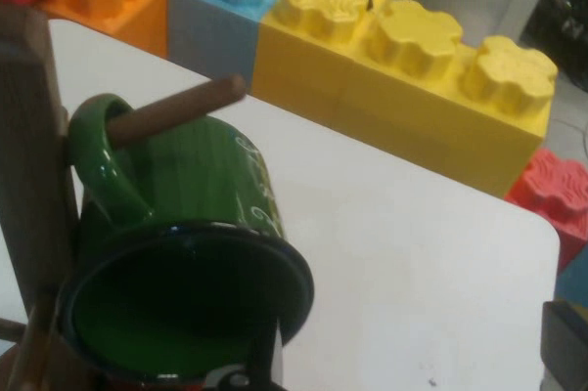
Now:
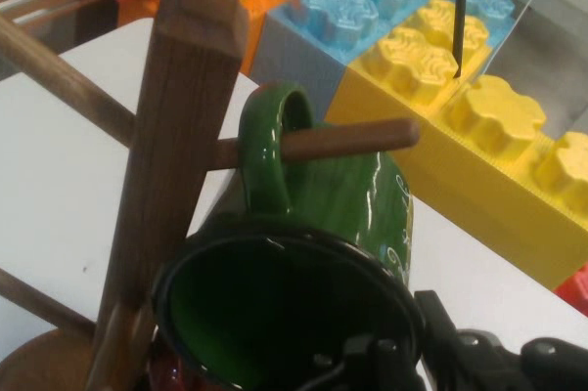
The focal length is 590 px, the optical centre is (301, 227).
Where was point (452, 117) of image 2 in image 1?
[373, 50]
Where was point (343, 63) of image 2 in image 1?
[255, 19]
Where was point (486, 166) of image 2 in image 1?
[415, 90]
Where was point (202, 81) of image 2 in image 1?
[15, 92]
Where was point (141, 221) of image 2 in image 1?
[21, 227]
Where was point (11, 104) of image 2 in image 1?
out of view
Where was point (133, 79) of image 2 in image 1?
hidden
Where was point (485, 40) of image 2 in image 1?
out of view
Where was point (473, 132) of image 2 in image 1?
[396, 60]
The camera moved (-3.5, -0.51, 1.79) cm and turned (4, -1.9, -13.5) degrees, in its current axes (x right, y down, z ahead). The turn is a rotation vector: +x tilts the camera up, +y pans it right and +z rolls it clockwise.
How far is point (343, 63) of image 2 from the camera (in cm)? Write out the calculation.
Match in image 1: (255, 19)
Lens distortion: small
Corrected for the turn = (255, 19) rotated by (-4, 1.9, 13.5) degrees = (319, 61)
Shift in x = 319 - 343 = -24 px
Pixels from centre = 319 - 301 = 18 px
Depth = (focal length * move right - pixels from centre * move ahead) / shift = (590 * (-3.5) - 18 * 1.79) / (-24) = (-2065 - 32.22) / (-24) = -2097.22 / (-24) = 87.4 cm
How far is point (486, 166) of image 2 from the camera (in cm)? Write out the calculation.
Match in image 1: (415, 90)
Lens distortion: small
Corrected for the turn = (415, 90) rotated by (-4, 1.9, 13.5) degrees = (458, 164)
Shift in x = 458 - 486 = -28 px
Pixels from centre = 458 - 301 = 157 px
Depth = (focal length * move right - pixels from centre * move ahead) / shift = (590 * (-3.5) - 157 * 1.79) / (-28) = (-2065 - 281.03) / (-28) = -2346.03 / (-28) = 83.8 cm
